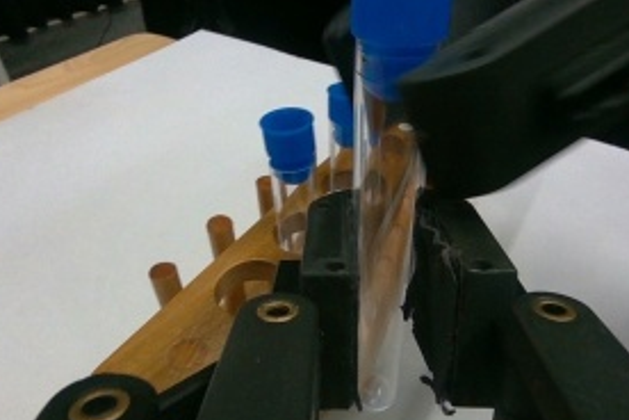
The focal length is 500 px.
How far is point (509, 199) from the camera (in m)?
0.323
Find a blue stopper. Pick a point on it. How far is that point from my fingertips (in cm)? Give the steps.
Where the fingertips would meet: at (381, 250), depth ≈ 11.4 cm
Blue stopper: at (283, 122), depth ≈ 14.9 cm
Forward = object depth - fingertip depth = 14.9 - 11.4 = 3.5 cm
Right of the fingertips ≈ -2.6 cm
Down from the fingertips ≈ -3.6 cm
Straight-line distance = sqrt(forward^2 + right^2 + down^2) = sqrt(3.5^2 + (-2.6)^2 + (-3.6)^2) = 5.7 cm
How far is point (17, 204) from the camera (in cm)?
30.7
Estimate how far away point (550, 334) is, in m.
0.065
